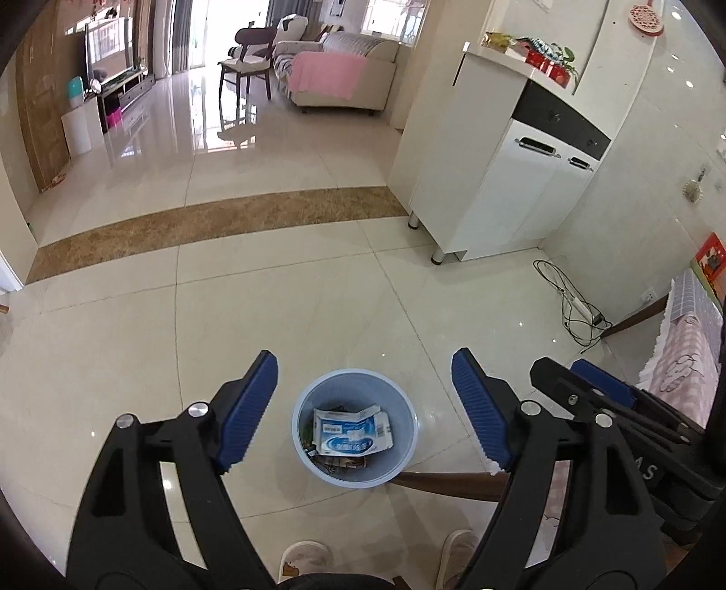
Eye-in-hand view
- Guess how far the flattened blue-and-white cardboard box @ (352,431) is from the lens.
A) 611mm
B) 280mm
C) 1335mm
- A)
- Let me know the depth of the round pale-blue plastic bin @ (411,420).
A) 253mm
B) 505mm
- B)
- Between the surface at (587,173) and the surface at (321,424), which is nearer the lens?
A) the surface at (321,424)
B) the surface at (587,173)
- A)
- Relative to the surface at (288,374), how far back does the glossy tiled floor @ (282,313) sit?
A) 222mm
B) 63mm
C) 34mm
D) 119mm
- D)
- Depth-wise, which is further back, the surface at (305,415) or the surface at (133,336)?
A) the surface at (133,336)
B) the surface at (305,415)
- A)
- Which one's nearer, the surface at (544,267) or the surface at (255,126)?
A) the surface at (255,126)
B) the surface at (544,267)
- B)
